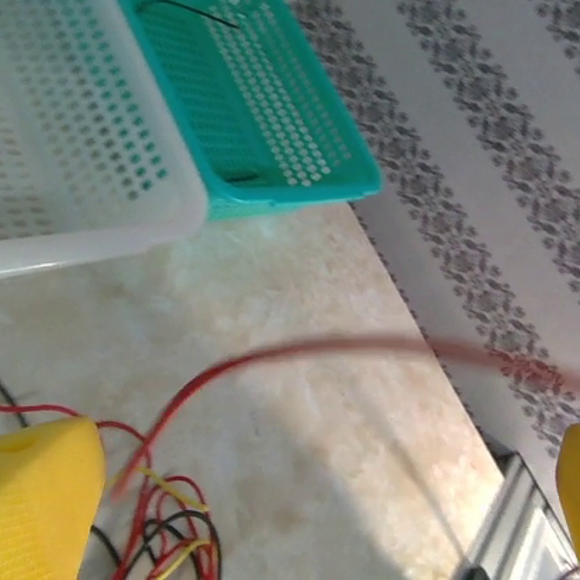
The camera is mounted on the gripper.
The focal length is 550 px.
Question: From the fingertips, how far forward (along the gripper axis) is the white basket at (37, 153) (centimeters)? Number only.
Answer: 31.5

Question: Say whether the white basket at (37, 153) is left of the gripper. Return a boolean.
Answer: true

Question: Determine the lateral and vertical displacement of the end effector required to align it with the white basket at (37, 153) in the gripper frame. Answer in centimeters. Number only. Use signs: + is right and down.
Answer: (-21.2, 4.0)

